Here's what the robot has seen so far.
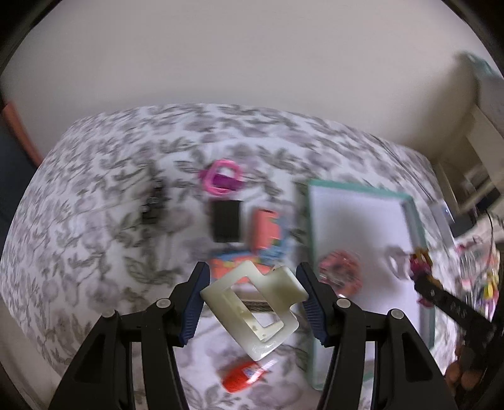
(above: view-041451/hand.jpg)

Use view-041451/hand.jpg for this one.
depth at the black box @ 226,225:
25 centimeters
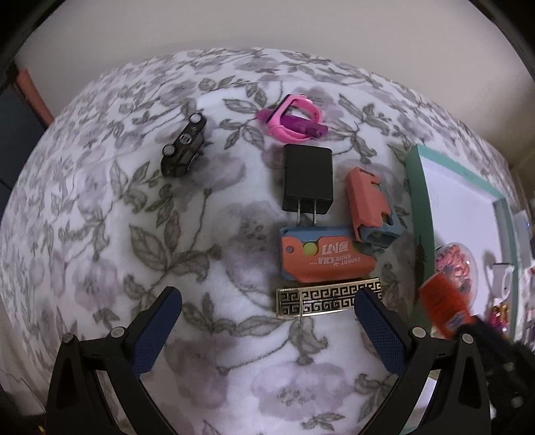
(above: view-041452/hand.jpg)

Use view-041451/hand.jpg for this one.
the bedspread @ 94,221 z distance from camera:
26 centimeters
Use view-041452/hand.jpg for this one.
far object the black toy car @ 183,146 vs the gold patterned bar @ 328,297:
the black toy car
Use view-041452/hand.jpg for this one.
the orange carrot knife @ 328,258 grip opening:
4 centimeters
